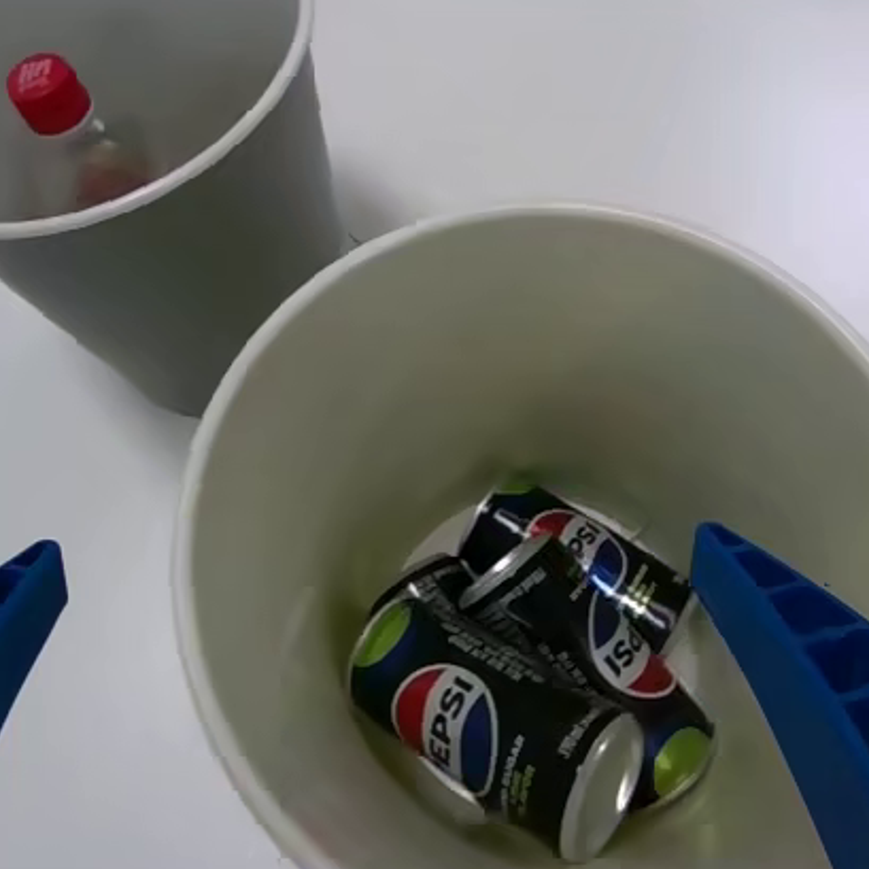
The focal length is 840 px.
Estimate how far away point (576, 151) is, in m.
0.570
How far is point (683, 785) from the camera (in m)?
0.326
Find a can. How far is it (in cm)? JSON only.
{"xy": [572, 774], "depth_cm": 27.9}
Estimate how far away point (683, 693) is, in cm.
34.8
